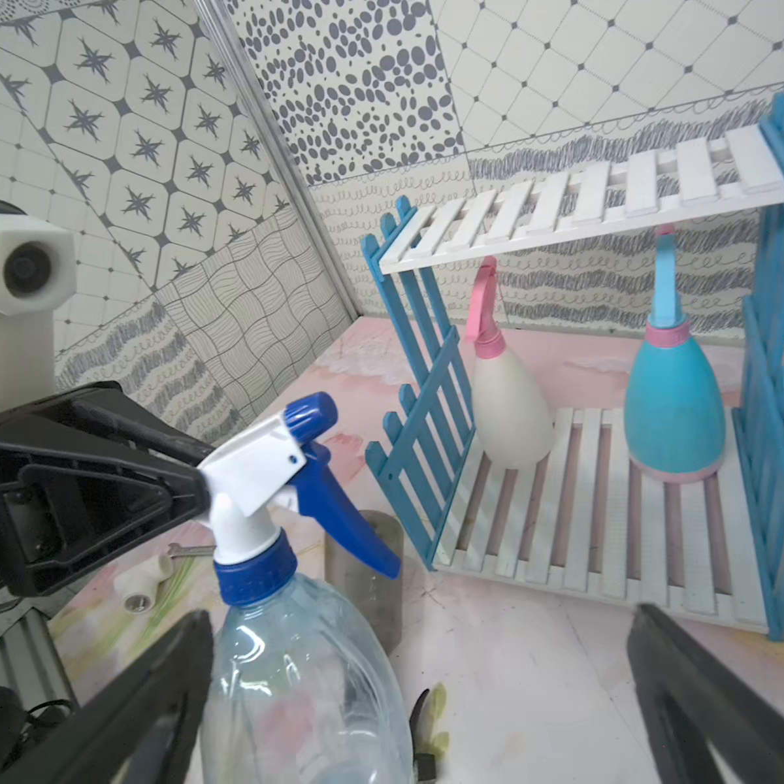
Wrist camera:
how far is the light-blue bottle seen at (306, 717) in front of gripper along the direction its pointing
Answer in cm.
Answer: About 3.3 centimeters, forward only.
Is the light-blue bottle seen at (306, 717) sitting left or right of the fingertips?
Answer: For the light-blue bottle seen at (306, 717), it's left.
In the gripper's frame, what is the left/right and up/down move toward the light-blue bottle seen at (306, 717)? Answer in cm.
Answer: Move 4.2 centimeters to the left and 9.2 centimeters down.
